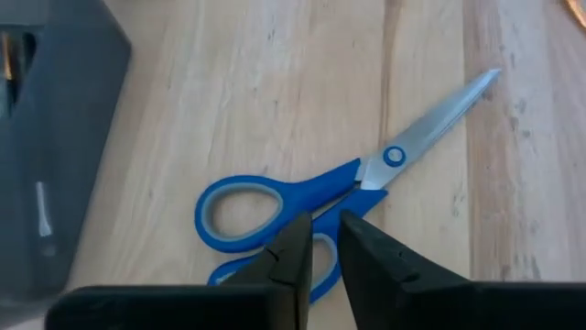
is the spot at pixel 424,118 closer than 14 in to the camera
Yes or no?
Yes
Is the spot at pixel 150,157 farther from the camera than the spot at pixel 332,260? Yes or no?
Yes
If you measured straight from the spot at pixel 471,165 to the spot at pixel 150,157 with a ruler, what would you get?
7.3 in
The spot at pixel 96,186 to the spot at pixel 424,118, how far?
7.7 in
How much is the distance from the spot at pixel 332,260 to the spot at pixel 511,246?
3.8 in
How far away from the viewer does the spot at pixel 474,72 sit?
7.0 in
